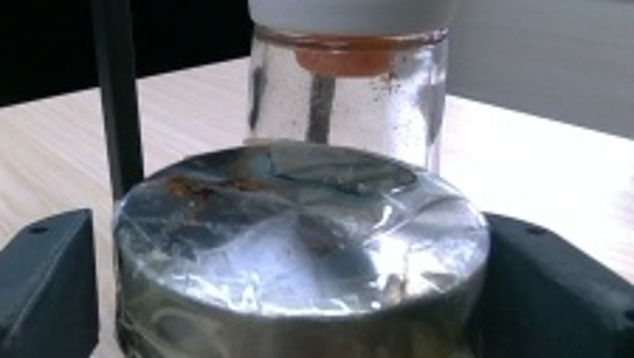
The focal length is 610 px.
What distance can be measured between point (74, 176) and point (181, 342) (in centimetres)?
35.9

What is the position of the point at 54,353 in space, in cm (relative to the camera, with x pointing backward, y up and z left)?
(-8.0, -2.4, 3.6)

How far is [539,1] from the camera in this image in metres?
1.561

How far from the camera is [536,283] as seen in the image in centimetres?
8.5

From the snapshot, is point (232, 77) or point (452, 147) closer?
point (452, 147)

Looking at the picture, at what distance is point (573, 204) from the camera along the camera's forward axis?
0.412m

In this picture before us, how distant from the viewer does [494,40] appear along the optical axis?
1.663 m

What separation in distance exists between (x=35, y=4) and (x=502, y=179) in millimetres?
884

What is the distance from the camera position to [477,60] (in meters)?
1.709

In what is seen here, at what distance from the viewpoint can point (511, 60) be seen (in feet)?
5.397

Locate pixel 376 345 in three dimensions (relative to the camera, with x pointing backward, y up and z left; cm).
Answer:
(-6.6, -1.8, -0.6)

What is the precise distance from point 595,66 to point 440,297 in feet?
5.199

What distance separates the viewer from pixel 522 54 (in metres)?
1.622

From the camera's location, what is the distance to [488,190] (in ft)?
1.397

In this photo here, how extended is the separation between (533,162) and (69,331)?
1.437 feet

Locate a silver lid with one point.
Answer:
(302, 260)
